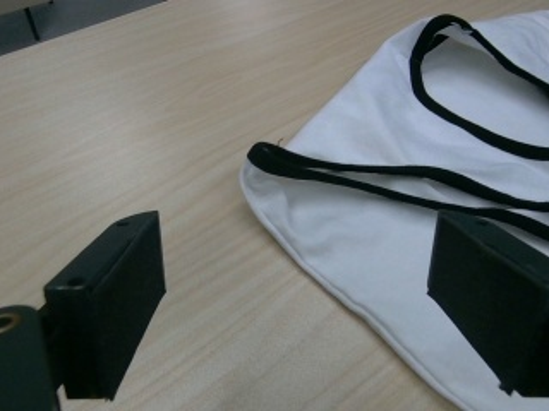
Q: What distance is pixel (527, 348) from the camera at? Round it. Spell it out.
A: seven centimetres
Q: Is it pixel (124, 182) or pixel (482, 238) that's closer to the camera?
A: pixel (482, 238)
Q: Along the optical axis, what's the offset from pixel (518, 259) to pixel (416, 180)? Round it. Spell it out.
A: thirteen centimetres
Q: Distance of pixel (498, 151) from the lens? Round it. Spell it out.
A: twenty-two centimetres
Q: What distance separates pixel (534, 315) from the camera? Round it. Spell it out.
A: seven centimetres
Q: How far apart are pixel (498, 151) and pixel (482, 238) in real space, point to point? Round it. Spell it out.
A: sixteen centimetres
